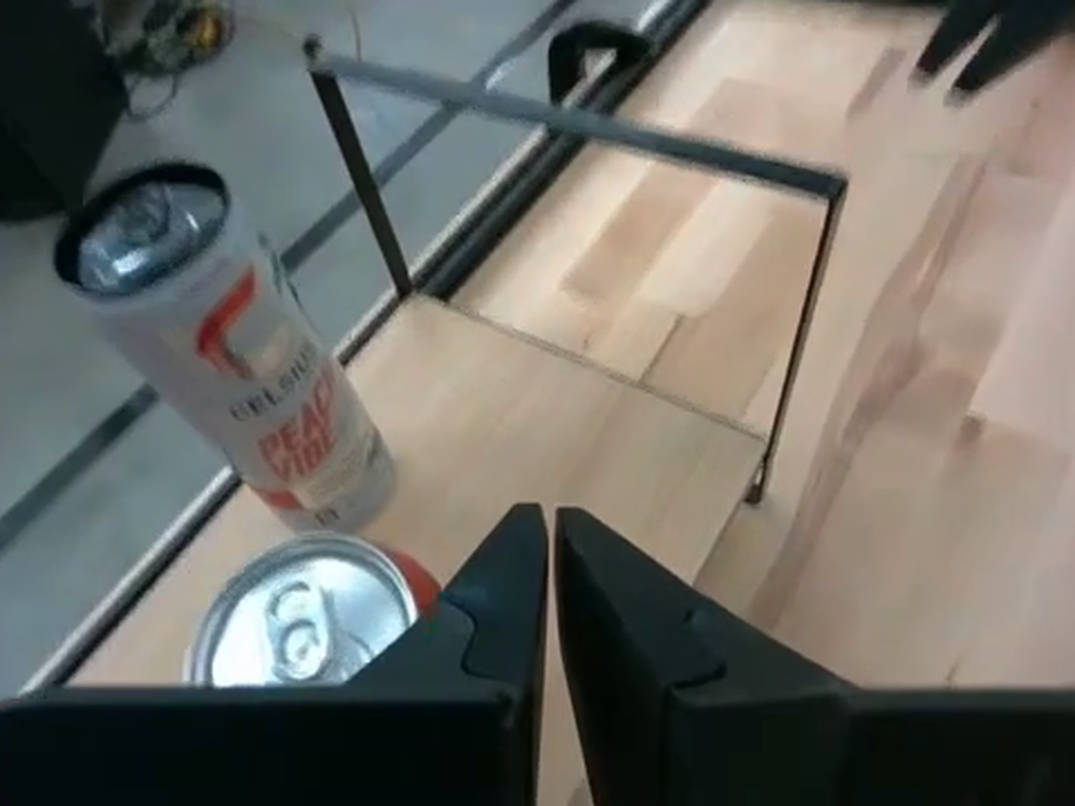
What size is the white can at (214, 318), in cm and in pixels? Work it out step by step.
Real span ≈ 15.8 cm
Edge pixels: (108, 189), (376, 514)
Span in the image = √((376 − 108)² + (514 − 189)²) = 421 px
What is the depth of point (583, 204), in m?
0.466
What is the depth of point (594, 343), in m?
0.402
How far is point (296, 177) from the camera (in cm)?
202.2
